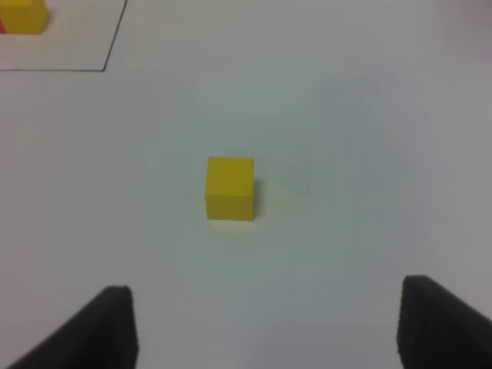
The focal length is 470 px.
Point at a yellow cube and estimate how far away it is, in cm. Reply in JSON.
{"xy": [229, 187], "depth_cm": 38.3}
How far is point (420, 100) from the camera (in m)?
0.51
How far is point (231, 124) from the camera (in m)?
0.48
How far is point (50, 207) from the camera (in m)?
0.41
